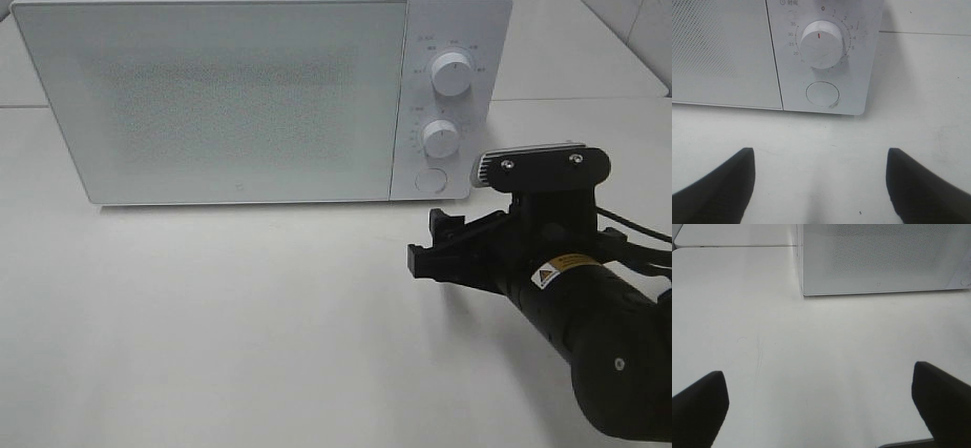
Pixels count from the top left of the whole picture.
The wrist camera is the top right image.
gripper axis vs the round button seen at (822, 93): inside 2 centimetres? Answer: Yes.
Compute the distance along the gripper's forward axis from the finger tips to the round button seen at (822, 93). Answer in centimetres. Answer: 13.5
